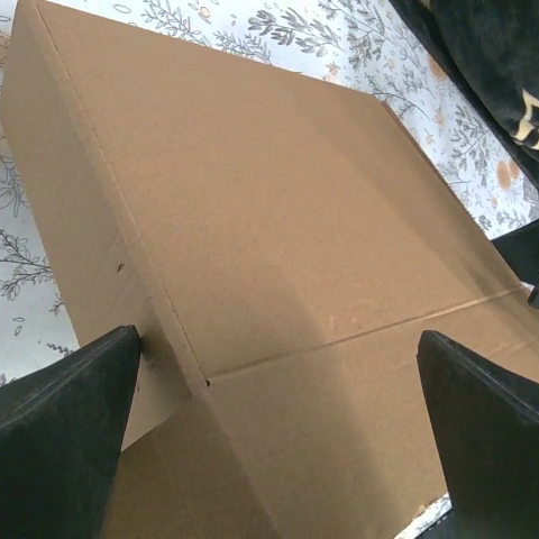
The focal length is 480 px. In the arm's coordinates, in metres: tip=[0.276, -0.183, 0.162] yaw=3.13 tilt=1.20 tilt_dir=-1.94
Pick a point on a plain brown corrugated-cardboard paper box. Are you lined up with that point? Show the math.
Plain brown corrugated-cardboard paper box: pixel (257, 229)
Going straight down, the gripper lands at: (268, 336)
Offset right in the image ≈ 0.009 m (measured parallel to the ground, though from here the point appears left of the landing spot)
Offset up in the image ≈ 0.041 m
Image right, in the arm's axes = (cos(yaw), sin(yaw)) = (cos(3.13), sin(3.13)) = (-1.000, 0.012)
Image up, in the arm's axes = (-sin(yaw), cos(yaw)) = (-0.012, -1.000)
Move = offset right * image right + offset up * image up = 0.009 * (-1.000, 0.012) + 0.041 * (-0.012, -1.000) = (-0.009, -0.041) m
Goal = tip + move = (0.276, -0.183) + (-0.009, -0.041) = (0.267, -0.224) m
Length of the move = sqrt((-0.009)^2 + (-0.041)^2) = 0.042 m
Lined up (within 0.02 m)? 0.042 >= 0.02, so no
